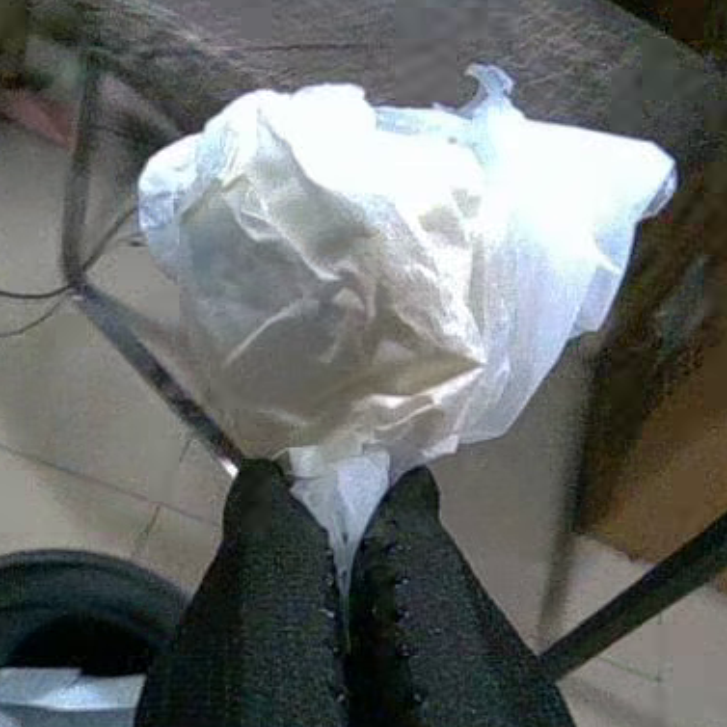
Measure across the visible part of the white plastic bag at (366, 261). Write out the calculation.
Actual size ~ 5.2 cm
Edges: (209, 398), (529, 120)
Size in pixels = sqrt((529 - 209)**2 + (398 - 120)**2) = 424 px
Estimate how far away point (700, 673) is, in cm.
77.1
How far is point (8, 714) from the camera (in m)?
0.552
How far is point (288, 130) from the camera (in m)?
0.085
